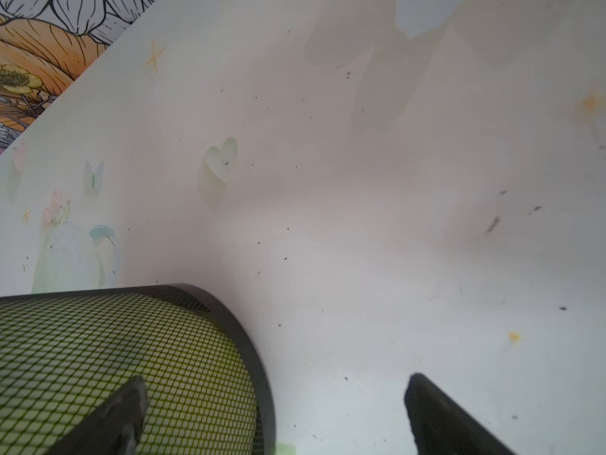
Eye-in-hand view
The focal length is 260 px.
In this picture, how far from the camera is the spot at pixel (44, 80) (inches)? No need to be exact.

12in

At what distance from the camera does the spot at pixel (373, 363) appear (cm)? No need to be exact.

17cm

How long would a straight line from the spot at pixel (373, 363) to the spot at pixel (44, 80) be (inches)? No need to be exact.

19in

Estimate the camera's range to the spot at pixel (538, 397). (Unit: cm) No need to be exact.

14cm

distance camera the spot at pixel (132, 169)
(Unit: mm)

270mm

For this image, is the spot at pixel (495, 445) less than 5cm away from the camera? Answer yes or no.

no

